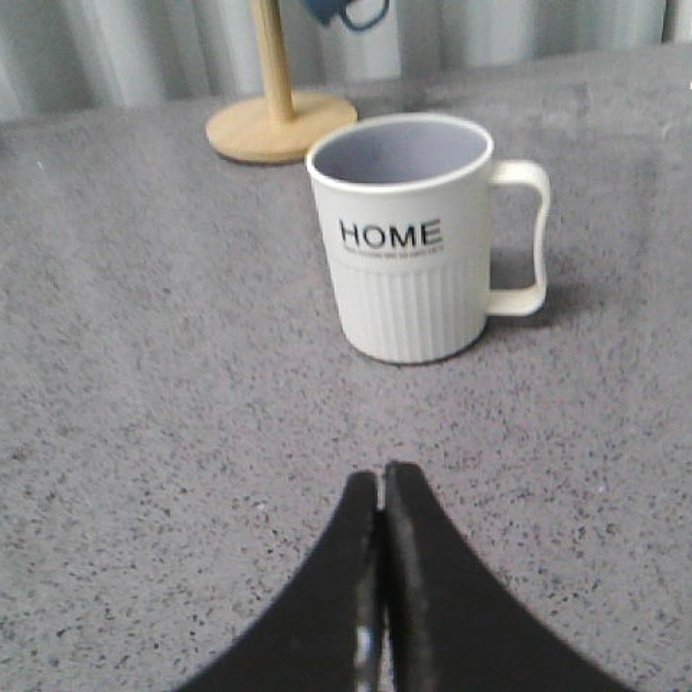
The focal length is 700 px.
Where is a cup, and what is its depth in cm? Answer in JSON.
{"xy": [421, 296], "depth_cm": 29.6}
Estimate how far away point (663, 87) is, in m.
0.572
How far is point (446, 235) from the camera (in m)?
0.280
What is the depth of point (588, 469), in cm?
26.1
